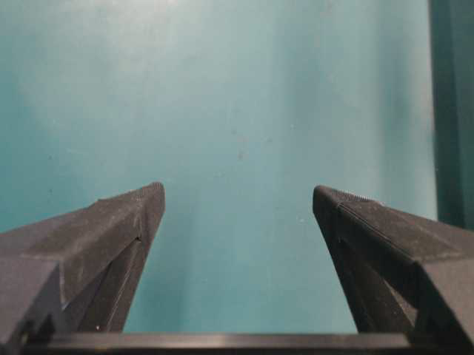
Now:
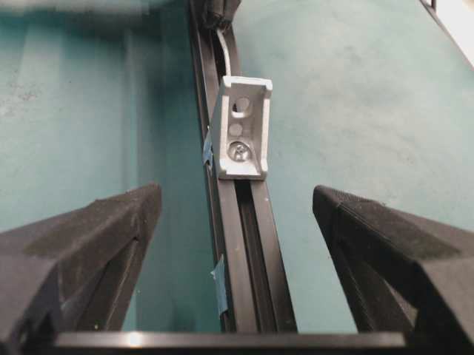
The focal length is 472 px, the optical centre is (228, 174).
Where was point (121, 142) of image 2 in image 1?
[416, 45]
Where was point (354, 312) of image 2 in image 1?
on the gripper
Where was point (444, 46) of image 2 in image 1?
out of view
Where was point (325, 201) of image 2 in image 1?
on the gripper
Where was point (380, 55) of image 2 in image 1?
out of view
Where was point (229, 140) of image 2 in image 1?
out of view
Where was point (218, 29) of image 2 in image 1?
out of view
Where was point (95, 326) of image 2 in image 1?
on the gripper
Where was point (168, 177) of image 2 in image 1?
[456, 80]
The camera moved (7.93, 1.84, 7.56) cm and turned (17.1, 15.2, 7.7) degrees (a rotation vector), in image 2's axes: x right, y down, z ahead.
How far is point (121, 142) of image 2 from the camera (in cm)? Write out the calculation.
Same point in image 1: (416, 45)
Lens distortion: small
Without the rotation = (416, 45) rotated by (-17.1, -15.2, -7.7) degrees = (269, 179)
Shift in x = 269 - 121 = 148 px
Pixels from centre = 269 - 228 = 41 px
Depth = (focal length × move right - pixels from centre × move ahead) / shift = (472 × 7.93 - 41 × 7.56) / 148 = (3742.96 - 309.96) / 148 = 3433 / 148 = 23.2 cm
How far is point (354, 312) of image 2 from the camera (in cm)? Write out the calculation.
Same point in image 1: it moves with the camera, so can't triangulate
Depth by eye ≈ 12.9 cm
